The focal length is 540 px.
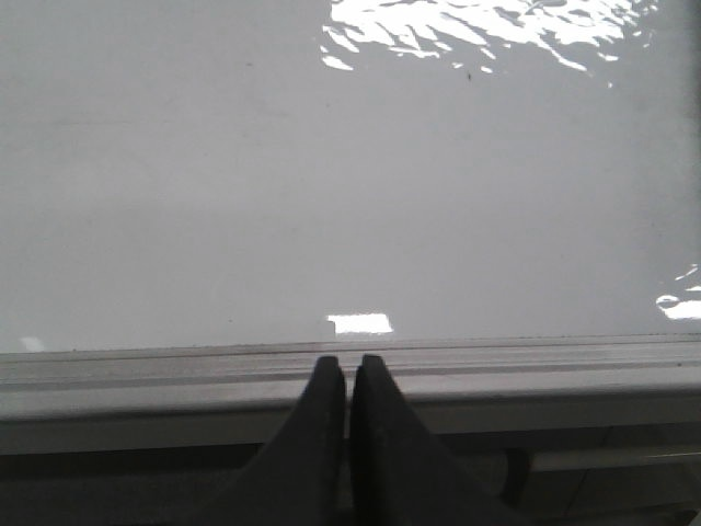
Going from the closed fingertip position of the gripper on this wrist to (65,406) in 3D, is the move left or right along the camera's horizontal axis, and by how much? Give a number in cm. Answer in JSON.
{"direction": "left", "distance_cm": 8.0}

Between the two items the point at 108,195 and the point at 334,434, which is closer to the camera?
the point at 334,434

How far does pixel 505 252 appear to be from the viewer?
0.608 feet

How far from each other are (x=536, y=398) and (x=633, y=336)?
46 millimetres

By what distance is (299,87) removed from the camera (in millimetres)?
181

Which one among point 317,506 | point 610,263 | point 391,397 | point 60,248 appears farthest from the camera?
point 610,263

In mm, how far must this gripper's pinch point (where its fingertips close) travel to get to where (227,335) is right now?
67

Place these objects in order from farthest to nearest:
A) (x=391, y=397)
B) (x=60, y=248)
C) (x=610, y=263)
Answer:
1. (x=610, y=263)
2. (x=60, y=248)
3. (x=391, y=397)

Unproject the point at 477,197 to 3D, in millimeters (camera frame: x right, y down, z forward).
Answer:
(43, -15, 187)

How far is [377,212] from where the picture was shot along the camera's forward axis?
0.180 m

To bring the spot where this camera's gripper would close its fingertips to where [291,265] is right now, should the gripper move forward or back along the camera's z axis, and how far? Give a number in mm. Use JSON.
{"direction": "forward", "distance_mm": 61}

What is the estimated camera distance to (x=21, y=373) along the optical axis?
0.157m

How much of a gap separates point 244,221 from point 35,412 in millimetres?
80

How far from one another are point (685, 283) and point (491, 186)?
0.251ft

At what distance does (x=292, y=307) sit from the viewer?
17.5cm

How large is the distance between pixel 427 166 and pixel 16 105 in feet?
0.429

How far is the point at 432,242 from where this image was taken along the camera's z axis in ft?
0.596

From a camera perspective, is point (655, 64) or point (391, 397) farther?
point (655, 64)

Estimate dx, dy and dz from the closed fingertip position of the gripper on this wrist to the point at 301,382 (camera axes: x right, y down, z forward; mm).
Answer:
(-15, 11, 51)

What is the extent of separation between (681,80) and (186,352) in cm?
19.9

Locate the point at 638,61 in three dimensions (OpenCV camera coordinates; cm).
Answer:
(10.5, -6.6, 20.0)

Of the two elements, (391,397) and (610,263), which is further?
(610,263)

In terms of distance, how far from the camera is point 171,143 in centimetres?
17.3

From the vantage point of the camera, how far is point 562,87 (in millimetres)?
197

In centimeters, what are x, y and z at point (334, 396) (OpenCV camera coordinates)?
(-0.3, 2.7, 9.3)

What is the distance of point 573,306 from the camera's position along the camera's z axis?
7.31 inches
